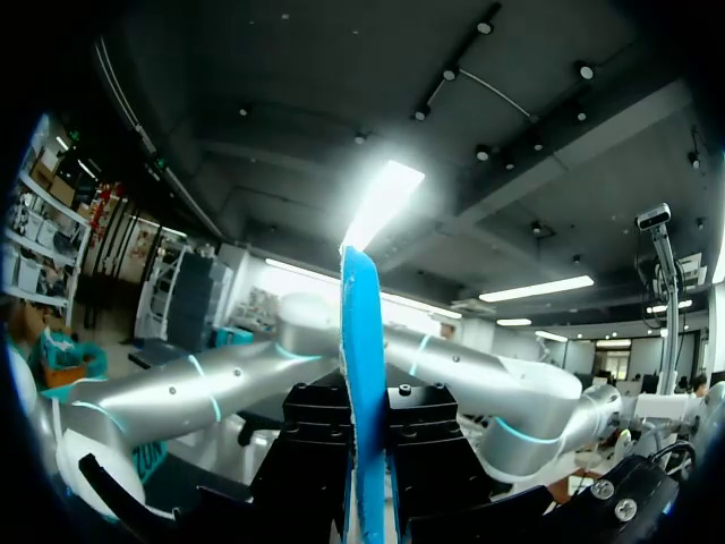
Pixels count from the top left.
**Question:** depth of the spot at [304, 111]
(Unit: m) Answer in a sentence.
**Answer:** I'd estimate 1.83m.

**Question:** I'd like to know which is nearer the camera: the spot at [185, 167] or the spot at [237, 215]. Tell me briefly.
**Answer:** Going with the spot at [185, 167].

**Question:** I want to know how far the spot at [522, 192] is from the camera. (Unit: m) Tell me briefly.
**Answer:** About 1.62m from the camera.

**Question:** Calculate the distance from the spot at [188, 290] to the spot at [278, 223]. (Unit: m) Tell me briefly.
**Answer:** approx 2.85m

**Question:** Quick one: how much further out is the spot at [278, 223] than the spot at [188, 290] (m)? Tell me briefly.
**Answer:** by 2.62m

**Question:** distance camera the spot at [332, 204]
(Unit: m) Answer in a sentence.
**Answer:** I'd say 3.16m.

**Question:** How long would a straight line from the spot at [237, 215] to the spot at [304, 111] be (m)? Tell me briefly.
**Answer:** Straight line: 3.01m.

